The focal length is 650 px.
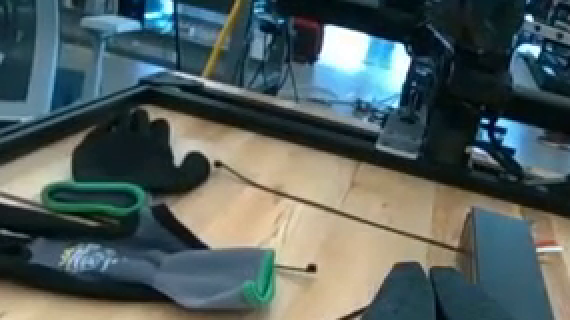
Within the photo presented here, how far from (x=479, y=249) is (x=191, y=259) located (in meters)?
0.20

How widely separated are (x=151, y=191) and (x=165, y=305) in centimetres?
15.1

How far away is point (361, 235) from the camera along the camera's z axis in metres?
0.53

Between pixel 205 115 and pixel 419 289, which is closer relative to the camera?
pixel 419 289

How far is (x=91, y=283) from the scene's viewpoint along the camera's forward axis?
1.300 ft

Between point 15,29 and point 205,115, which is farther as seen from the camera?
point 15,29

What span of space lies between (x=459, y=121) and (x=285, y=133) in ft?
0.65

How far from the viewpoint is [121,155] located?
21.97 inches

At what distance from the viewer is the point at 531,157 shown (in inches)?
35.76

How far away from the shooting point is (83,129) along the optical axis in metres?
0.63

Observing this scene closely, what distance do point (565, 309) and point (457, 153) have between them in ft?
0.93

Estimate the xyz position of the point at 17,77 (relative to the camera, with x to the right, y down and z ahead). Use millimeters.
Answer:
(-628, -195, 1645)

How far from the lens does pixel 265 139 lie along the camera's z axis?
27.69 inches

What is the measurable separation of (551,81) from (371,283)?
2.200 ft

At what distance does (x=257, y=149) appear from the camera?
666 millimetres

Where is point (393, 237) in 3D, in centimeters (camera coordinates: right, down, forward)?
(9.2, 6.5, 53.8)

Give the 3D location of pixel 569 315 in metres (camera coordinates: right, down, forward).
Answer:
(0.216, 0.118, 0.465)

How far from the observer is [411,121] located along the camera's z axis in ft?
2.54

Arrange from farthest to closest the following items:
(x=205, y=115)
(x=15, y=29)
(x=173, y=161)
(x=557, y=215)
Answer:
(x=15, y=29) > (x=205, y=115) > (x=557, y=215) > (x=173, y=161)

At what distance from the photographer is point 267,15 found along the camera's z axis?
1.12 metres

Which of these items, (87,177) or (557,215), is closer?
(87,177)

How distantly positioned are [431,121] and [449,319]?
2.188 ft

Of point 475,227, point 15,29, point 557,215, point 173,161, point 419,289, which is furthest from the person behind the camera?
point 15,29
